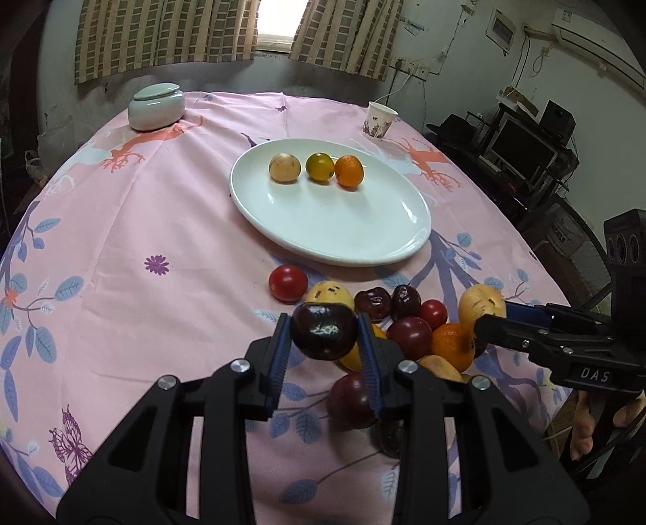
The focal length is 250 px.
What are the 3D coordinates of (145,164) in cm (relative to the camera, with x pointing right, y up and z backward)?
(-27.3, 14.3, -29.2)

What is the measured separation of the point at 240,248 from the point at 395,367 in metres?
0.194

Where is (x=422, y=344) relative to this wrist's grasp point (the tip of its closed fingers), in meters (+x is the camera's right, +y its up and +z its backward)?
(0.079, -0.035, -0.046)

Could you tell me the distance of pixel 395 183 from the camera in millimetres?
359

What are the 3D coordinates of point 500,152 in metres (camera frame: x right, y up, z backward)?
(1.146, 0.674, -1.193)

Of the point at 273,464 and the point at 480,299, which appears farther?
the point at 480,299

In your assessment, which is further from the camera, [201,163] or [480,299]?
[201,163]

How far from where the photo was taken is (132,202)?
236mm

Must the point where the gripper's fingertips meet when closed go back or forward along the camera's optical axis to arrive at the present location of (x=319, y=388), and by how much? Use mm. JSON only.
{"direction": "forward", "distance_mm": 33}

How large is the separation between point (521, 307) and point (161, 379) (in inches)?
9.19

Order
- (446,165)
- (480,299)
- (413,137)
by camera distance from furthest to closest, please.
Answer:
(413,137), (446,165), (480,299)

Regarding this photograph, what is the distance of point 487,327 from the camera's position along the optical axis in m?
0.129

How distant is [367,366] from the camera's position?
0.091 meters

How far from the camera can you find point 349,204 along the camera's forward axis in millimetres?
319

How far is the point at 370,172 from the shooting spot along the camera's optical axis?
374 mm

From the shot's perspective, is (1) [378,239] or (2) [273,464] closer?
(2) [273,464]

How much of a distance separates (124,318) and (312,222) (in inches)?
8.60

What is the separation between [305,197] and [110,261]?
24.1cm

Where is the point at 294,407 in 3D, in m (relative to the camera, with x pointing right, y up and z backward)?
(-0.020, -0.106, -0.150)

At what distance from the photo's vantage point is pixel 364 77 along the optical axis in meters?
1.017

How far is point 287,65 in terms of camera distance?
35.44 inches

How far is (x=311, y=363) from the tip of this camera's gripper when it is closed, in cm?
6.4

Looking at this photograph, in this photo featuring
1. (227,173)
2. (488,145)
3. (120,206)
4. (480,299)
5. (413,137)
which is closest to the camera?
(480,299)

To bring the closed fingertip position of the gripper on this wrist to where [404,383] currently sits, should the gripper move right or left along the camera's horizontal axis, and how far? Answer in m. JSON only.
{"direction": "right", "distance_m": 0.028}

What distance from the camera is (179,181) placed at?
283 millimetres

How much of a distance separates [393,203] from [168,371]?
33.7 cm

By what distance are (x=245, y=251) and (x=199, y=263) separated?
47 millimetres
